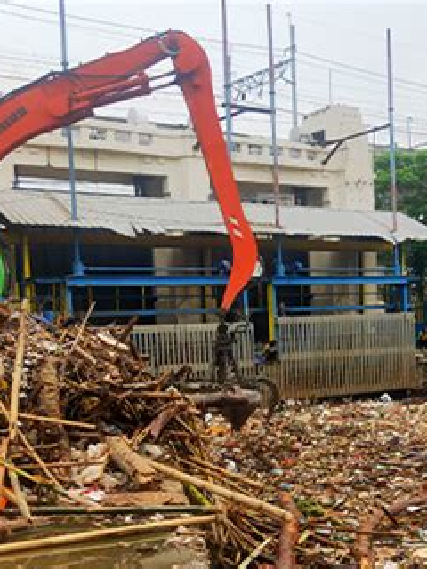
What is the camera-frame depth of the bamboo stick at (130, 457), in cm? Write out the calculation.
Opposite edges: (105, 436), (152, 482)
True size across the view: about 39.7 cm
Size in pixels = sqrt((152 - 105)^2 + (482 - 436)^2) = 66 px
Focal length: about 680 px
Distance from the camera = focal length * true size / size in pixels = 680 * 39.7 / 66 = 409.0 cm
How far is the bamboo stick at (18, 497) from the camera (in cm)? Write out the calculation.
Opposite edges: (9, 469), (28, 519)
True size across the view: about 27.2 cm
Size in pixels = sqrt((28 - 9)^2 + (519 - 469)^2) = 53 px
Distance from the camera = focal length * true size / size in pixels = 680 * 27.2 / 53 = 349.0 cm
